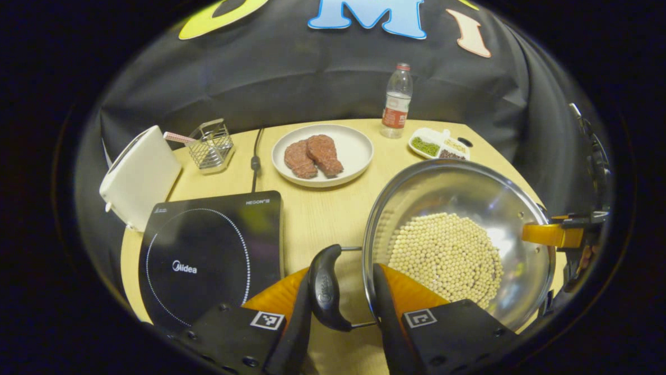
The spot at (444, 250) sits 181 mm from the camera.
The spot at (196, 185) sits 339 mm from the camera.
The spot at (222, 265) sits 161 mm from the camera.
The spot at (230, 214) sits 215 mm from the camera.
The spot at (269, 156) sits 400 mm from the camera.
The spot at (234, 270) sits 159 mm from the camera.
